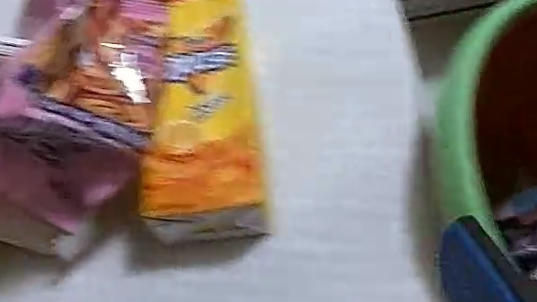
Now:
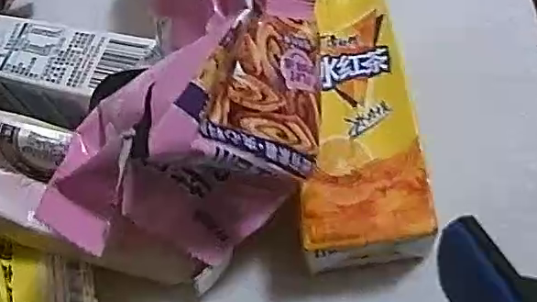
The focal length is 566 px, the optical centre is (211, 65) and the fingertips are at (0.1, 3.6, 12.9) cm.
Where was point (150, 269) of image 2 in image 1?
[21, 236]
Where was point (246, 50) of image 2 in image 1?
[92, 44]
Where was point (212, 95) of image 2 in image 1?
[48, 74]
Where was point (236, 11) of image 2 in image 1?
[76, 8]
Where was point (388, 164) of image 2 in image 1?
[222, 144]
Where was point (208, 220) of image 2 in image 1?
[62, 189]
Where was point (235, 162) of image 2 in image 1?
[66, 132]
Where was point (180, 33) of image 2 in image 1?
[38, 29]
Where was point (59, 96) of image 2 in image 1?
out of view
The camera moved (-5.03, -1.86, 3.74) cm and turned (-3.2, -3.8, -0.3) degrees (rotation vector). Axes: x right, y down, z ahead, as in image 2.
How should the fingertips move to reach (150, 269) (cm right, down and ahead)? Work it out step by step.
Same point in image 1: (21, 236)
Lens distortion: too large to triangulate
Depth ≈ 23.5 cm
Right of the camera ≈ -2.6 cm
Down from the camera ≈ 8.9 cm
From the fingertips = (right, down, depth) - fingertips = (-2.6, 8.9, 23.5) - (0.1, 3.6, 12.9) = (-2.7, 5.3, 10.6) cm
Between the fingers? no
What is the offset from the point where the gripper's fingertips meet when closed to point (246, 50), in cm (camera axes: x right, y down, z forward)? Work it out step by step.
Same point in image 1: (92, 44)
Lens distortion: small
With the camera's turn undone = (92, 44) rotated by (3.2, 3.8, 0.3) degrees = (131, 12)
Parallax in x = 131 - 246 = -115 px
Pixels from centre = 131 - 211 = -80 px
Depth = (focal length × move right - pixels from centre × move ahead) / parallax = (566 × (-5.03) - (-80) × 3.74) / (-115) = (-2846.98 - (-299.2)) / (-115) = -2547.78 / (-115) = 22.2 cm
Right of the camera = (x - centre x) × depth / focal length = (246 - 211) × 22.2 / 566 = 1.4 cm
Down from the camera = (y - centre y) × depth / focal length = (50 - 65) × 22.2 / 566 = -0.6 cm
From the fingertips = (right, down, depth) - fingertips = (1.4, -0.6, 22.2) - (0.1, 3.6, 12.9) = (1.3, -4.2, 9.3) cm
Between the fingers? no
